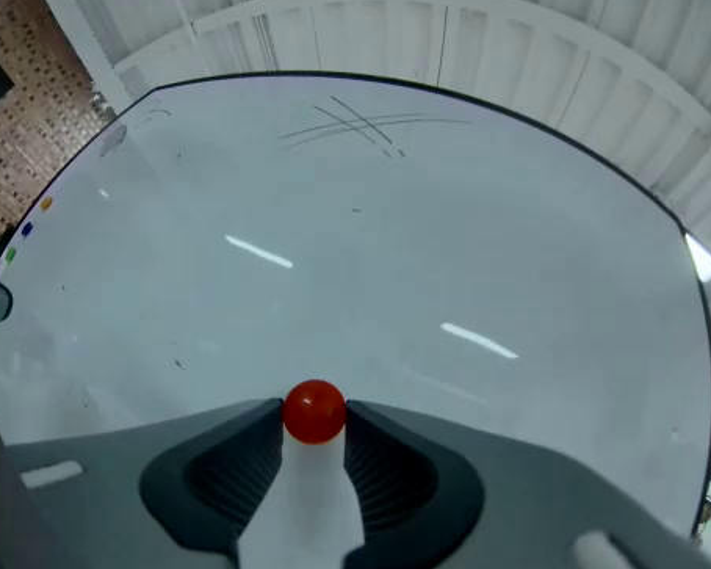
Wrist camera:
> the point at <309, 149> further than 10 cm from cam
yep
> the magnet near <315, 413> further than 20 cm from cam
nope
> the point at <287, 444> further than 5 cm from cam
yep
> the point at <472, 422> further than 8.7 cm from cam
yep
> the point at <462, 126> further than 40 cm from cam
nope
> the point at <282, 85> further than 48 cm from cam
nope
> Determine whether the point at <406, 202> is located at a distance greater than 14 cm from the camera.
yep
